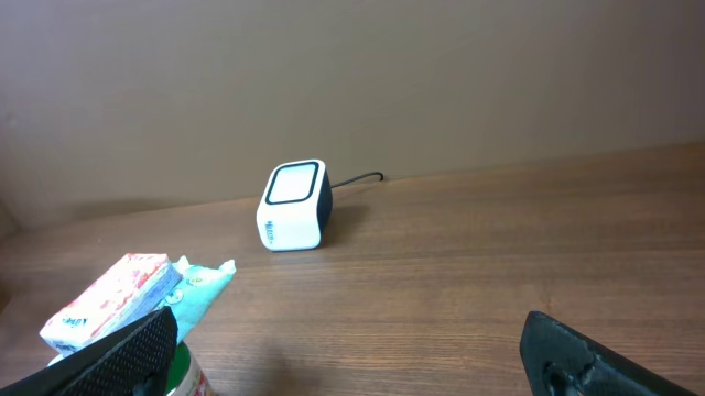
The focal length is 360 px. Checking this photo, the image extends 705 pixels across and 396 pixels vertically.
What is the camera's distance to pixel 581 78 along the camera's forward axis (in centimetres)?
49.8

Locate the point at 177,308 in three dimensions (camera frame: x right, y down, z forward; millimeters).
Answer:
(-121, 78, 251)

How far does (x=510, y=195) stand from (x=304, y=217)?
285 millimetres

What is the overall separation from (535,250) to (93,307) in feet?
1.307

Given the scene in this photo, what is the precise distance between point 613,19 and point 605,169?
0.198 metres

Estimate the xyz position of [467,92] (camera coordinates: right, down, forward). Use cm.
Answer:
(17.9, -15.8, 53.7)

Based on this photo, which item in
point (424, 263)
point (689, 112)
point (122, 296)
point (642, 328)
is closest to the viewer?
point (122, 296)

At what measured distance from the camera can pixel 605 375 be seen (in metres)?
0.065

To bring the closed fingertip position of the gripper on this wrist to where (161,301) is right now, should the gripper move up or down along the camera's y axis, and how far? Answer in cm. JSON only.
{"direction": "down", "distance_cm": 3.8}

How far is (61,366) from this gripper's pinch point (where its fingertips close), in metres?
0.060

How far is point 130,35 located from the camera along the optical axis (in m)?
0.598

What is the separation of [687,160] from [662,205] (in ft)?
0.438

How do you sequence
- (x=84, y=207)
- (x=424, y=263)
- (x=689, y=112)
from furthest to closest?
(x=84, y=207) → (x=689, y=112) → (x=424, y=263)

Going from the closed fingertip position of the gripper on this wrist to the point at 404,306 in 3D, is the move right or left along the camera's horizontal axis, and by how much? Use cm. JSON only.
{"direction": "right", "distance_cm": 5.6}

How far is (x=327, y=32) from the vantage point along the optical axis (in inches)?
21.14

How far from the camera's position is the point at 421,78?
1.776ft

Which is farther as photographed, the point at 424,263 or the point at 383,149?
the point at 383,149

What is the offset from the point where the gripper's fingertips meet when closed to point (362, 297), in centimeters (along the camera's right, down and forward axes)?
(1.5, 7.1, 28.4)

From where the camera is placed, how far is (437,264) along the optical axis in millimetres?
400

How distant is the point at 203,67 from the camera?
601 mm

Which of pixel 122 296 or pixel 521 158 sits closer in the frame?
pixel 122 296

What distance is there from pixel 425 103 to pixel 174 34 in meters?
0.426

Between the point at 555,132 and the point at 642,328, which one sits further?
the point at 555,132

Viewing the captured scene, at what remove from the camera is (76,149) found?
28.92 inches

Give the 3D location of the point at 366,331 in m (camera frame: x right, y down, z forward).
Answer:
(0.016, 0.127, 0.336)

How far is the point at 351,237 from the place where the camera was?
49.3cm

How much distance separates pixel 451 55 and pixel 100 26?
58.2 cm
